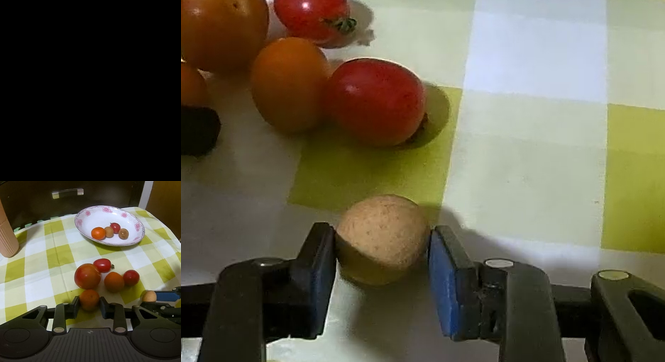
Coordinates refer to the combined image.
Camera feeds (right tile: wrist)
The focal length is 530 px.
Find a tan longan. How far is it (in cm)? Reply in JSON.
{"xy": [381, 238], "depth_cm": 13.4}
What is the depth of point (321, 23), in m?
0.211
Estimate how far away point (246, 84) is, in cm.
22.1
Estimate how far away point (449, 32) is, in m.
0.217
